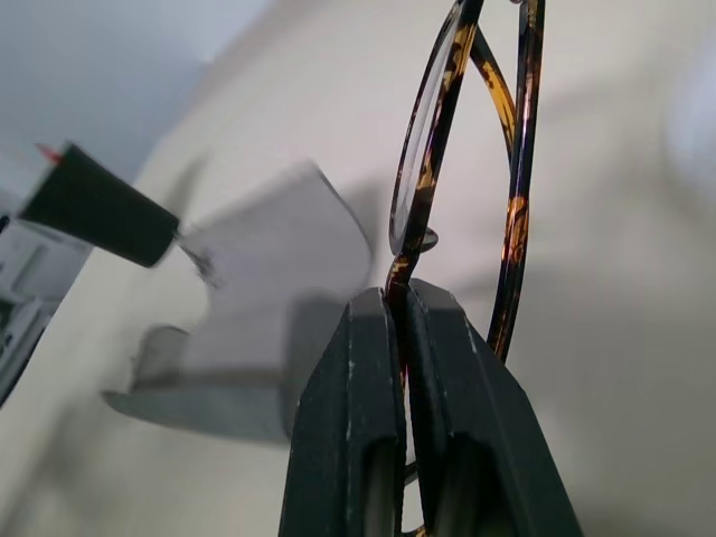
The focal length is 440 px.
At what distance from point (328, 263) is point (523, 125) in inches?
4.77

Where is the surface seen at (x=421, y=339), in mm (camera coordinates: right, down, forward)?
(11, 12, 75)

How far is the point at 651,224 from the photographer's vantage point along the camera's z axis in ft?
0.363

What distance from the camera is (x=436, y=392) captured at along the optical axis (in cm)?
6.5

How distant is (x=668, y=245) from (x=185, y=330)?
0.870 ft

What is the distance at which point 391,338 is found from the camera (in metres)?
0.072

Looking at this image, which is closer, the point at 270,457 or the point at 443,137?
the point at 443,137

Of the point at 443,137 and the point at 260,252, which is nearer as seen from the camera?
the point at 443,137

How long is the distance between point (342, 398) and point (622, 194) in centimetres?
10.1

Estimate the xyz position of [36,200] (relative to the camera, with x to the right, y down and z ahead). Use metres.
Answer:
(-0.276, -0.059, 0.377)

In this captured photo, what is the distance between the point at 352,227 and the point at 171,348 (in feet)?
0.505

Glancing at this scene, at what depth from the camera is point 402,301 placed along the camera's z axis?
90 mm

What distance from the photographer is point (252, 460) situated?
17.7 centimetres

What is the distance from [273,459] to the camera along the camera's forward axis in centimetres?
16.8

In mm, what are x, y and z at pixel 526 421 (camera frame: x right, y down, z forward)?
(24, 21, 61)

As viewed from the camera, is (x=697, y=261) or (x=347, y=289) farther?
(x=347, y=289)

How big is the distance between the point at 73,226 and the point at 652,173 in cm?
43.6

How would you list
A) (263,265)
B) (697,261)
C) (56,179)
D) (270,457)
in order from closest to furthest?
(697,261) < (270,457) < (263,265) < (56,179)

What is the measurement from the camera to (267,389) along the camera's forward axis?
0.167 metres

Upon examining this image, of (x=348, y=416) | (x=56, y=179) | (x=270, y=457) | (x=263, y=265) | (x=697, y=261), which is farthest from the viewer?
(x=56, y=179)

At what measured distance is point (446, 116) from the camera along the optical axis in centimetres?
7.8

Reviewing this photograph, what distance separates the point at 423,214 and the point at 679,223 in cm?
6.9

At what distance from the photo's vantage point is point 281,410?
0.535 feet
